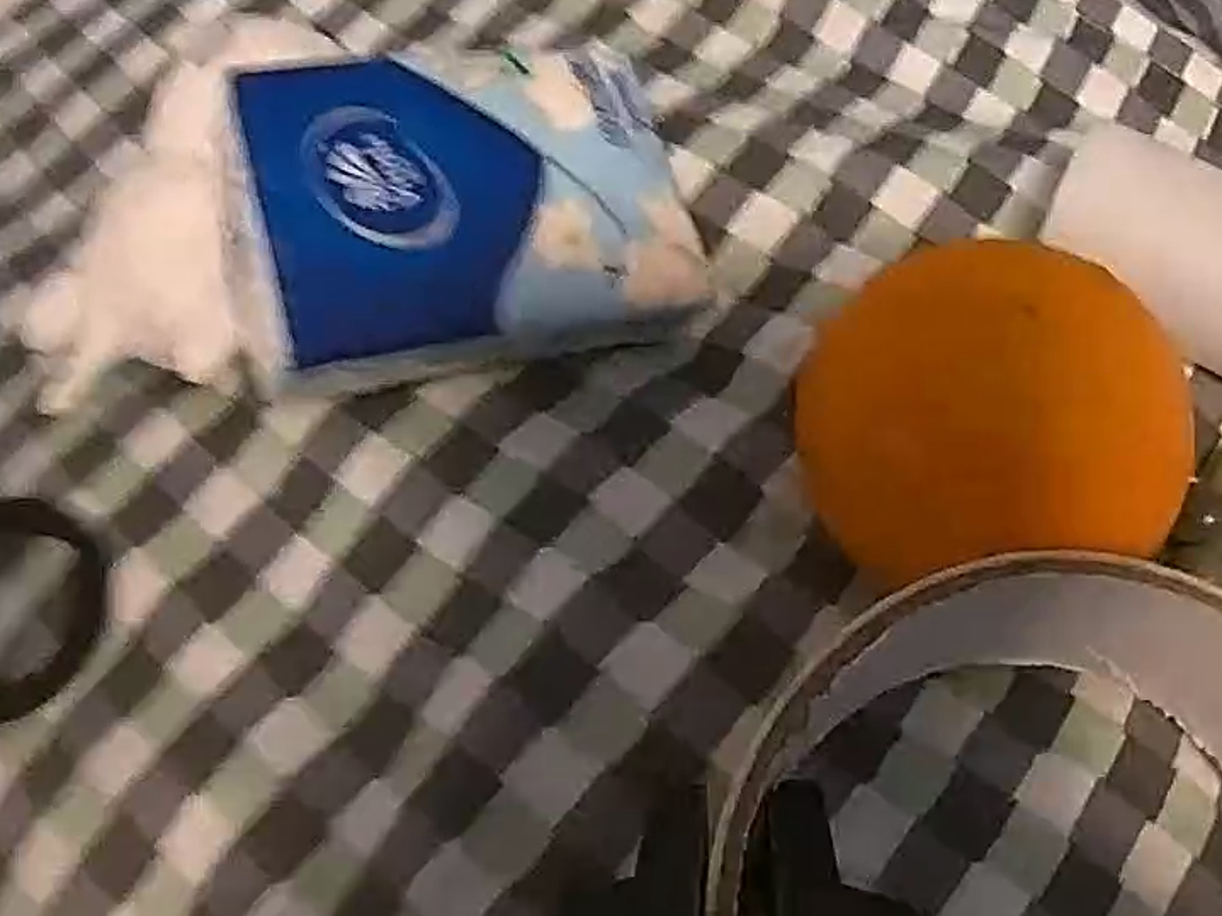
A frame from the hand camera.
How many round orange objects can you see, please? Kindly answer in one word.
One

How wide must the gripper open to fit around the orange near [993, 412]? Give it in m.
0.055

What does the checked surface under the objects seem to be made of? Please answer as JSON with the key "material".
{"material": "fabric"}

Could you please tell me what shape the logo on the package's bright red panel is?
The panel is blue; its logo is oval.

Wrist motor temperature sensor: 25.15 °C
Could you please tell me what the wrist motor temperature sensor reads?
The wrist motor temperature sensor reads 25.15 °C.

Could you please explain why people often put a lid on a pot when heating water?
A lid keeps heat in, so the water boils faster and uses less energy.

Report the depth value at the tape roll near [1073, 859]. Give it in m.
0.132

